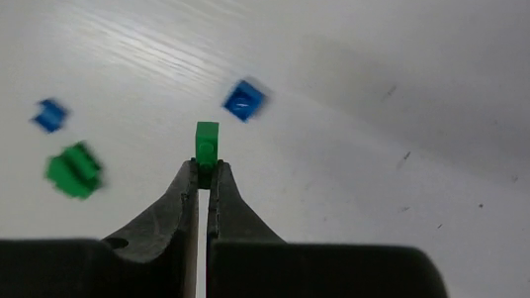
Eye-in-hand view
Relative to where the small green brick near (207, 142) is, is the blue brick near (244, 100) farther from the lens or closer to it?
farther
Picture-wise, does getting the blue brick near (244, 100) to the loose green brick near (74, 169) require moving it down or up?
down
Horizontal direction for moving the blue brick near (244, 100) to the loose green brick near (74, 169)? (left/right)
left
